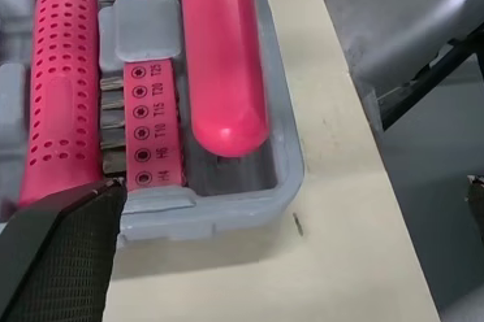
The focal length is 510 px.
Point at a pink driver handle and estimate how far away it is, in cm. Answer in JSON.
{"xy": [228, 107], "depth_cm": 12.9}
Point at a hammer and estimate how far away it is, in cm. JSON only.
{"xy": [64, 161], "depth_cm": 14.9}
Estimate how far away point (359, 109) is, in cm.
18.6
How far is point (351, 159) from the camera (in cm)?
17.5
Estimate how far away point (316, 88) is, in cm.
19.0
